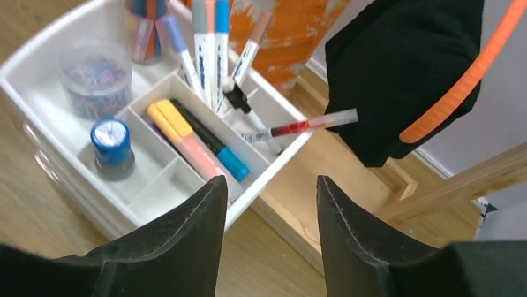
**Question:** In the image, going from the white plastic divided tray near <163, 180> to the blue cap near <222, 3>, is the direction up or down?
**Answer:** Up

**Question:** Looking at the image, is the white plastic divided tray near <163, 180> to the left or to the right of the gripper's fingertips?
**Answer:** Left

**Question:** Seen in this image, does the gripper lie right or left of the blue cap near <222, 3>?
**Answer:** Right

